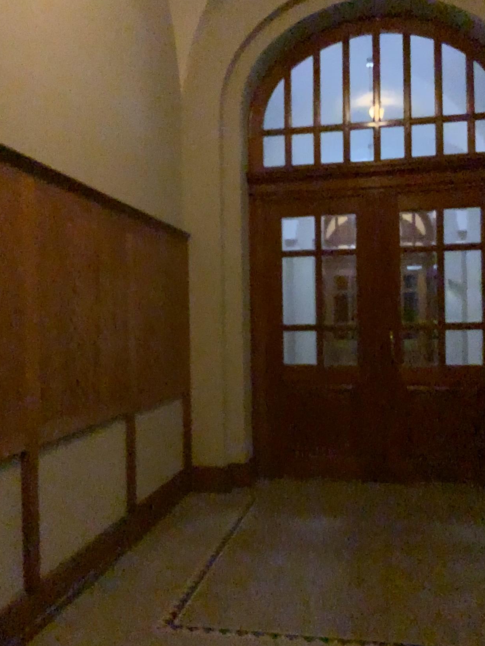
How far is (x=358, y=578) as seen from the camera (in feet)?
11.8

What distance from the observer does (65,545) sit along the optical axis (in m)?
3.37

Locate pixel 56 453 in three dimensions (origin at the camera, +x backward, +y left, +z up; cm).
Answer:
(-330, 97, -68)

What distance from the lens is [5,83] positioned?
2.90m

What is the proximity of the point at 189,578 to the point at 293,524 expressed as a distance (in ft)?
3.68

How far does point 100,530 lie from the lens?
3.82 meters

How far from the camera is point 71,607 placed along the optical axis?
10.6ft

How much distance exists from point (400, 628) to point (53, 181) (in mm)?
2786

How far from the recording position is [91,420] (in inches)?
147

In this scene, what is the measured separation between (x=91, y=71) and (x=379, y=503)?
3727 millimetres

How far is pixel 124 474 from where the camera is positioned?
423 centimetres

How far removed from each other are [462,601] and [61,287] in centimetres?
263

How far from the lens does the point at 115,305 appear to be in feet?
13.3

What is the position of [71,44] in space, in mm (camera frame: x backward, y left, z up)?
(-3541, 955, 1551)

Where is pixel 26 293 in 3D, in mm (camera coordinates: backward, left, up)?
(-2979, 1011, 137)

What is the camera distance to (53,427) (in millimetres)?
3245

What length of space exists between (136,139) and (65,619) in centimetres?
314

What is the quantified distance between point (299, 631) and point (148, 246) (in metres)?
2.76
